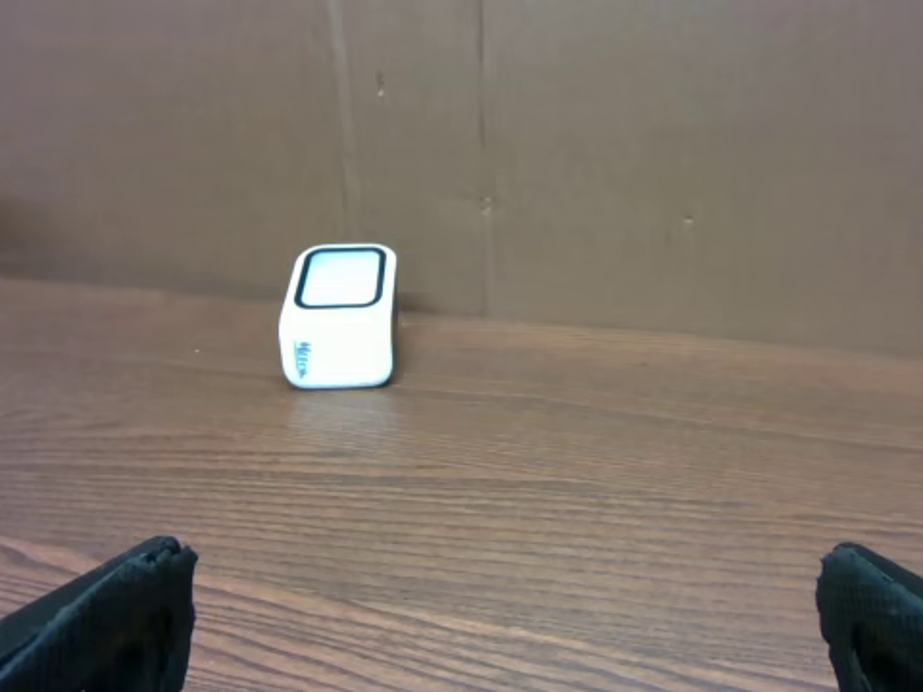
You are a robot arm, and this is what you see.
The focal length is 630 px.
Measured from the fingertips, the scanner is 43.5 cm away.
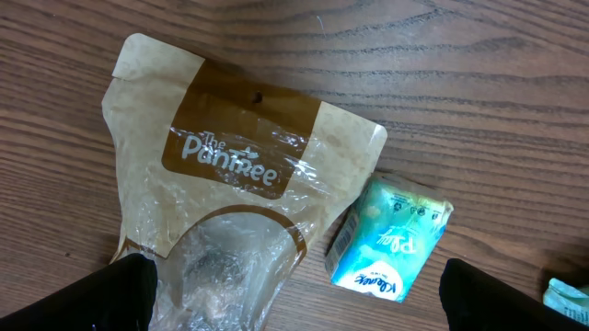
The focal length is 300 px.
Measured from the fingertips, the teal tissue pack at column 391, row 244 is 10.2 cm away.
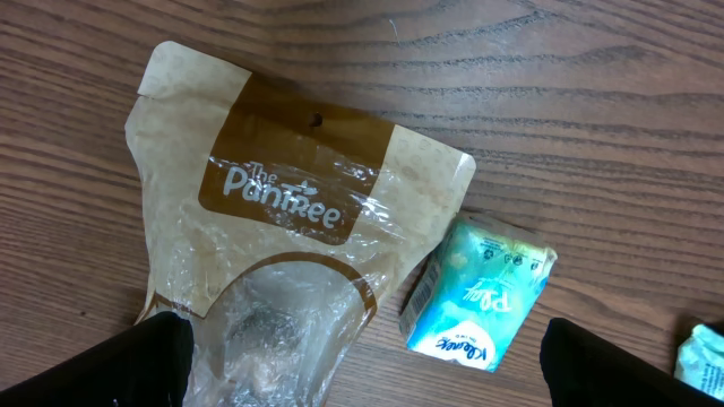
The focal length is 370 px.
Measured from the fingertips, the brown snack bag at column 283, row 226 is 8.7 cm away.
